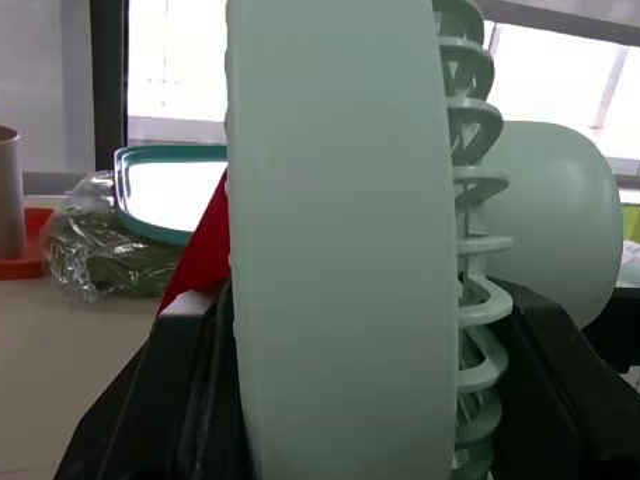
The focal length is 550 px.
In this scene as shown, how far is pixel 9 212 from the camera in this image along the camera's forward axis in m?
0.411

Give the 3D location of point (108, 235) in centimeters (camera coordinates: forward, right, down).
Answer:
(37.7, -14.5, -0.3)

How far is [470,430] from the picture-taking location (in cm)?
6.8

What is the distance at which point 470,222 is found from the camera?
0.236 feet

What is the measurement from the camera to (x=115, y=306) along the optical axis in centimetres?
39.2

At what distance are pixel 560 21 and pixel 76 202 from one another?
728 mm

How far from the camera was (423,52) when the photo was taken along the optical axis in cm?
6.1

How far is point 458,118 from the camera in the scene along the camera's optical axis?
0.068 meters

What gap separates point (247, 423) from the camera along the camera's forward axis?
2.39 inches

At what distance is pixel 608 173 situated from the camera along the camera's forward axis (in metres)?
0.112

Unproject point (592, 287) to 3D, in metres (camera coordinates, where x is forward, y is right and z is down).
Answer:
(0.113, 0.056, 0.010)

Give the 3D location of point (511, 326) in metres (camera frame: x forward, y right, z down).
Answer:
(0.071, 0.025, 0.011)

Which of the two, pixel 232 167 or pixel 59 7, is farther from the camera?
pixel 59 7

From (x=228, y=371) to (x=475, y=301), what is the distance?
0.033m

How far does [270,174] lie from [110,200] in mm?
388

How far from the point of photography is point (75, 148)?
2.183 feet

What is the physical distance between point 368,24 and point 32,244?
1.459 feet

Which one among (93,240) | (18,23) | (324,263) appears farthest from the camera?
(18,23)

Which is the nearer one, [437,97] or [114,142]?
[437,97]

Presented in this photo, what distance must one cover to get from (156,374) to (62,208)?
37.4 cm

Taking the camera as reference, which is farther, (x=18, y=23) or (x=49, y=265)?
(x=18, y=23)

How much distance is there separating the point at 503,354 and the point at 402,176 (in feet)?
0.095

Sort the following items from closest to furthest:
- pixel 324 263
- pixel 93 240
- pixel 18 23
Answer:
pixel 324 263
pixel 93 240
pixel 18 23
